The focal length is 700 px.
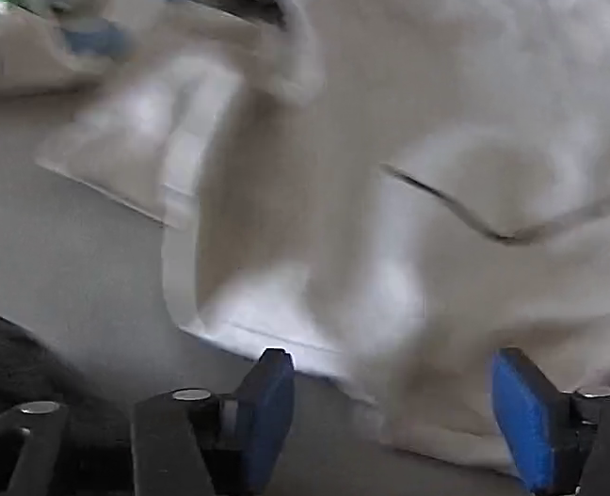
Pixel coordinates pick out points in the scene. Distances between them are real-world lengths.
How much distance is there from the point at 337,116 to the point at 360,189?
5.1 centimetres

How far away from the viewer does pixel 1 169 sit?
0.887 ft

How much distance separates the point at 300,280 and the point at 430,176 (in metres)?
0.108

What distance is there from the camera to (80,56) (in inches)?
12.10

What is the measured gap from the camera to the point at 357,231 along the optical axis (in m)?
0.309

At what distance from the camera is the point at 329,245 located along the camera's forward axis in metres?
0.298

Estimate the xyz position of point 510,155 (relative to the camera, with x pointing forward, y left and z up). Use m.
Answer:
(0.375, -0.114, 0.051)

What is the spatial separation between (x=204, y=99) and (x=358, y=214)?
87 mm

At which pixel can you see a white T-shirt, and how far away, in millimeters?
(489, 118), 390 millimeters

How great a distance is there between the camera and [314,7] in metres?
0.400

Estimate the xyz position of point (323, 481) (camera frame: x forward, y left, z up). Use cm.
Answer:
(24.2, -0.5, -8.3)

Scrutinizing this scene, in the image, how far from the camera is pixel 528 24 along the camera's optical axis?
1.508ft

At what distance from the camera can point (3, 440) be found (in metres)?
0.088

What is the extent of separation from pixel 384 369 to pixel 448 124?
0.166m

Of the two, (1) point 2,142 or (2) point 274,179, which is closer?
(1) point 2,142

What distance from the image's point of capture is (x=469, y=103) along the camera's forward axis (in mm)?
393

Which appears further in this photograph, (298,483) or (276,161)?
(276,161)
